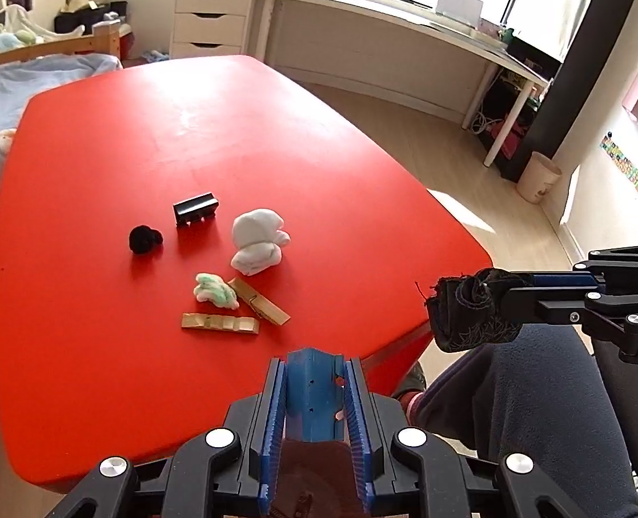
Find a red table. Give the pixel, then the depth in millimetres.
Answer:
(x=208, y=138), 437 mm
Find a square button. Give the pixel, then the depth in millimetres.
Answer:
There isn't a square button in this view.
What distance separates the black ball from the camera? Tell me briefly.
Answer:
The distance between the lens and the black ball is 277 mm.
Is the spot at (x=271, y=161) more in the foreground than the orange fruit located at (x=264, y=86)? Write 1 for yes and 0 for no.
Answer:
The camera can't see the orange fruit from here.
